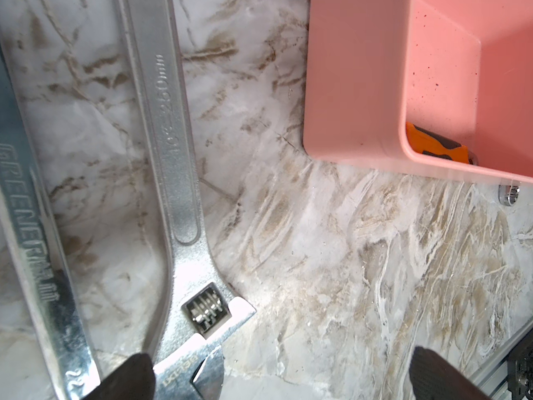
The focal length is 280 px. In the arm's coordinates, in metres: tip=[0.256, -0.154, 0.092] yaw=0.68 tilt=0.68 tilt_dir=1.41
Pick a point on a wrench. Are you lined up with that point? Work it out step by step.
Wrench: at (203, 312)
Spot straight below the gripper: (220, 301)
Error right in the image ≈ -0.009 m
Error up in the image ≈ -0.003 m
Image right, in the arm's axes = (cos(yaw), sin(yaw)) = (cos(0.68), sin(0.68)) = (0.778, 0.629)
Image up, in the arm's axes = (-sin(yaw), cos(yaw)) = (-0.629, 0.778)
Move = error right × image right + error up × image up = -0.009 × (0.778, 0.629) + (-0.003) × (-0.629, 0.778) = (-0.005, -0.008) m
Goal = tip + move = (0.256, -0.154) + (-0.005, -0.008) = (0.251, -0.162) m
Length of the move = √((-0.005)² + (-0.008)²) = 0.009 m
Lined up (within 0.02 m)? 0.009 < 0.02, so yes
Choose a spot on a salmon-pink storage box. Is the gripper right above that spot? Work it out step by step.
Salmon-pink storage box: at (453, 40)
Spot straight below the gripper: (220, 301)
Error right in the image ≈ 0.226 m
Error up in the image ≈ 0.190 m
Image right, in the arm's axes = (cos(yaw), sin(yaw)) = (cos(0.68), sin(0.68)) = (0.778, 0.629)
Image up, in the arm's axes = (-sin(yaw), cos(yaw)) = (-0.629, 0.778)
Move = error right × image right + error up × image up = 0.226 × (0.778, 0.629) + 0.190 × (-0.629, 0.778) = (0.056, 0.290) m
Goal = tip + move = (0.256, -0.154) + (0.056, 0.290) = (0.312, 0.136) m
Length of the move = √(0.056² + 0.290²) = 0.295 m
Lined up (within 0.02 m)? 0.295 ≥ 0.02, so no
